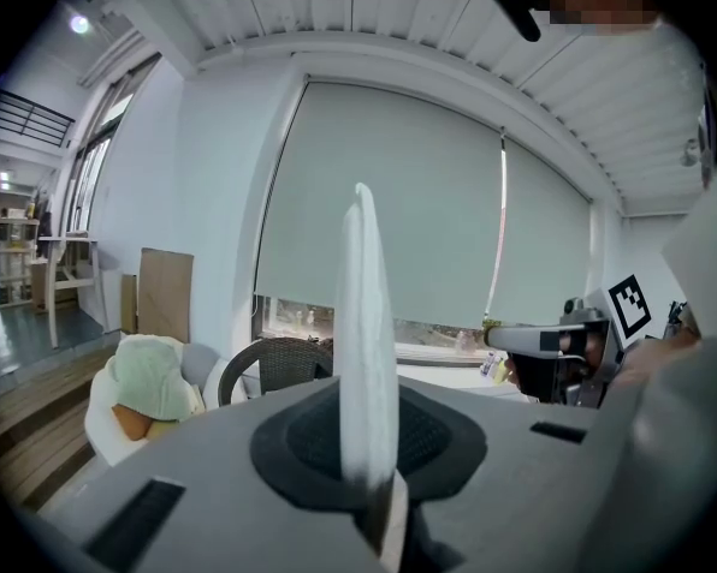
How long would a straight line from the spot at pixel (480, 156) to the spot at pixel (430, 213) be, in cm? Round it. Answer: approx 74 cm
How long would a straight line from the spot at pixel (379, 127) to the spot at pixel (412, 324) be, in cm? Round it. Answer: approx 157 cm
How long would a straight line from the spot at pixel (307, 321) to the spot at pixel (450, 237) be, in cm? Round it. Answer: approx 138 cm
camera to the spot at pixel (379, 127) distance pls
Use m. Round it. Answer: Maybe 1.08 m.
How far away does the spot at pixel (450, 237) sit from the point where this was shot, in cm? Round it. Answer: That's 118 cm.
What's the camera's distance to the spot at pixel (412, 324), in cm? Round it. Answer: The camera is 149 cm from the spot at pixel (412, 324).
